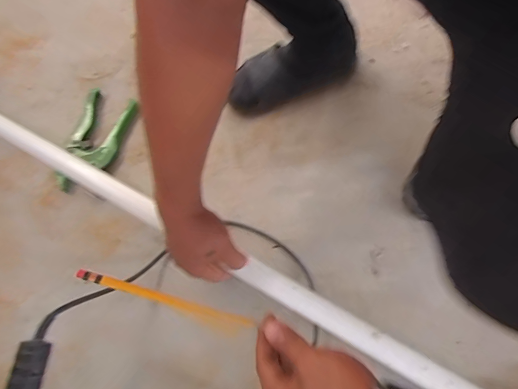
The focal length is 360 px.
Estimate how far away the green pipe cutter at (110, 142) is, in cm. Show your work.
Opposite edges: (100, 93), (60, 189)
Physical span across the view ~ 18.4 cm
Span in pixels = sqrt((100 - 60)**2 + (189 - 93)**2) = 104 px
Distance from the camera = focal length * physical span / span in pixels = 360 * 18.4 / 104 = 63.7 cm
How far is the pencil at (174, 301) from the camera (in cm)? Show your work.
Opposite edges: (76, 276), (250, 327)
Physical span across the view ~ 16.4 cm
Span in pixels = sqrt((250 - 76)**2 + (327 - 276)**2) = 181 px
Distance from the camera = focal length * physical span / span in pixels = 360 * 16.4 / 181 = 32.6 cm
